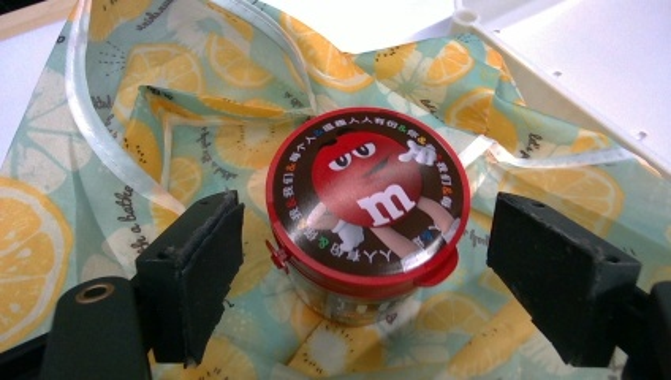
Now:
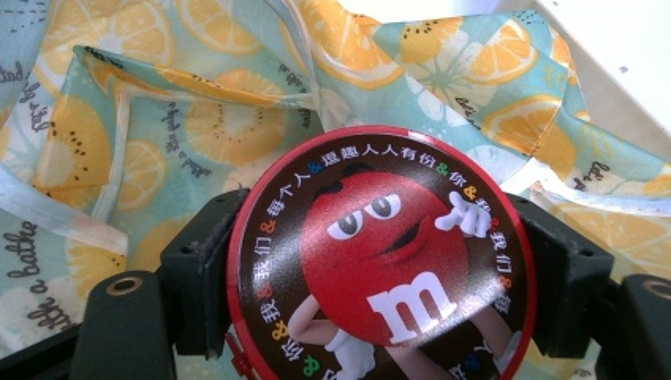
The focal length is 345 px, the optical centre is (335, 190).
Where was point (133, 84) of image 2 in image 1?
[176, 114]
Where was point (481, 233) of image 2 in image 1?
[430, 163]
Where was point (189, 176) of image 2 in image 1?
[220, 179]
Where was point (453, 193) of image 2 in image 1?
[410, 141]
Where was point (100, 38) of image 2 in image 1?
[154, 81]
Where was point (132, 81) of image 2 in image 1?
[175, 111]
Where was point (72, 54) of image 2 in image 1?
[137, 92]
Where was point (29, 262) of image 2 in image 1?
[129, 212]
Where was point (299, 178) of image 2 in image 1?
[309, 139]
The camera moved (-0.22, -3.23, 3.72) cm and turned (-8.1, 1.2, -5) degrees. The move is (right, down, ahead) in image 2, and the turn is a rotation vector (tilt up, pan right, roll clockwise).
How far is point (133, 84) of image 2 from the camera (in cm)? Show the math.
In image 1: (176, 114)
Lens distortion: small
Without the rotation = (176, 114) rotated by (8.1, -1.2, 5) degrees = (169, 45)
Disparity in y = 45 - 84 = -39 px
Pixels from centre = 45 - 190 = -145 px
Depth = (focal length × move down - pixels from centre × move ahead) / disparity = (345 × (-3.23) - (-145) × 3.72) / (-39) = (-1114.35 - (-539.4)) / (-39) = -574.95 / (-39) = 14.7 cm
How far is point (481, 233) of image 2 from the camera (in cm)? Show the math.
In image 1: (430, 163)
Lens distortion: small
Without the rotation = (430, 163) rotated by (8.1, -1.2, 5) degrees = (428, 122)
Disparity in y = 122 - 233 = -111 px
Pixels from centre = 122 - 190 = -68 px
Depth = (focal length × move down - pixels from centre × move ahead) / disparity = (345 × (-3.23) - (-68) × 3.72) / (-111) = (-1114.35 - (-252.96)) / (-111) = -861.39 / (-111) = 7.8 cm
